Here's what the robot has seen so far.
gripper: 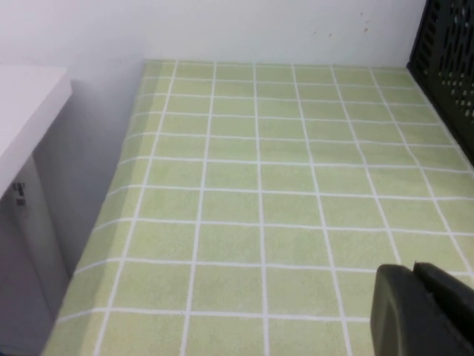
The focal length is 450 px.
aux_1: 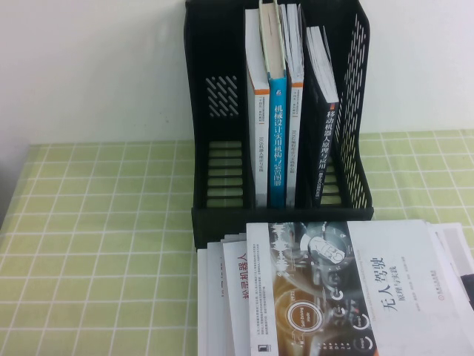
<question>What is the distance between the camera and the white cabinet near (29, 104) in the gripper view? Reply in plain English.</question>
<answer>Somewhere near 477 millimetres.</answer>
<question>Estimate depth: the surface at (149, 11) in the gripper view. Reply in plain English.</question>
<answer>I'd estimate 529 millimetres.</answer>
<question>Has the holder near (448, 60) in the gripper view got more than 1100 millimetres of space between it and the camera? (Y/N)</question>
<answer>N</answer>
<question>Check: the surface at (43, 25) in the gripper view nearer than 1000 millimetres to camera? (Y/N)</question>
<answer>Y</answer>
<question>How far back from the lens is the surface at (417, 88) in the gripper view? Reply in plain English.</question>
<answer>534 millimetres from the camera.</answer>
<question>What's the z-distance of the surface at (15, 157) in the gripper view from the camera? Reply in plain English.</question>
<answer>Roughly 423 millimetres.</answer>
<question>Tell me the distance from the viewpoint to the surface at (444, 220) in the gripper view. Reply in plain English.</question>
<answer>356 millimetres, roughly.</answer>
